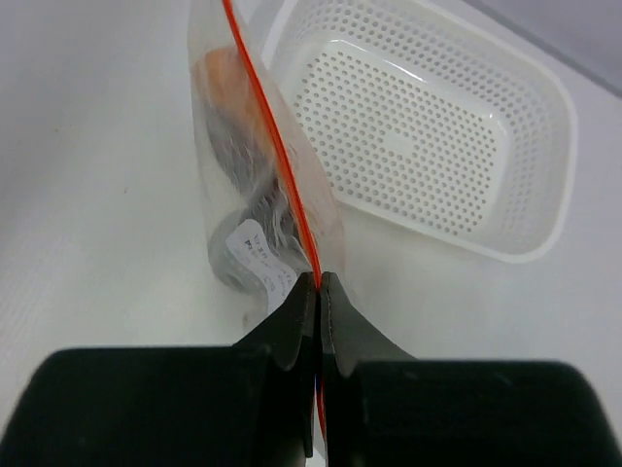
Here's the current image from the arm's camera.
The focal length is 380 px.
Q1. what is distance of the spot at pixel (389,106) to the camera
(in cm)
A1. about 45.8 centimetres

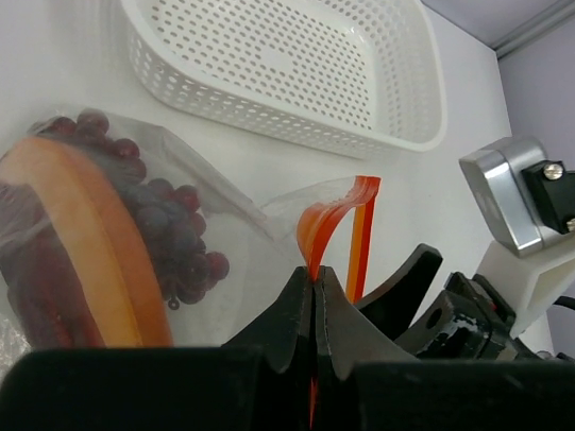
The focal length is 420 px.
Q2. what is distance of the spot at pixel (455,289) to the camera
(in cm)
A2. about 16.2 centimetres

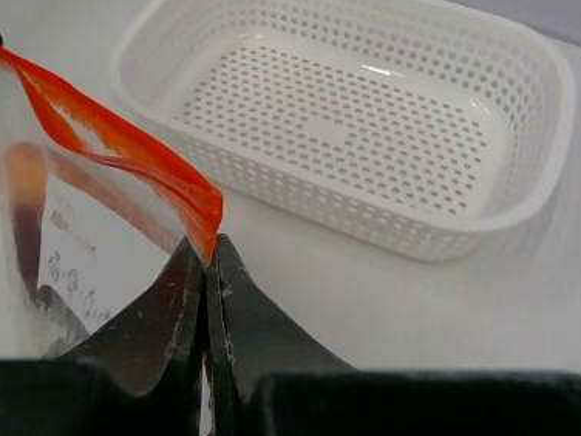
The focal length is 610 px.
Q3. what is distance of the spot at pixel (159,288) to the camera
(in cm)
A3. about 10.4 centimetres

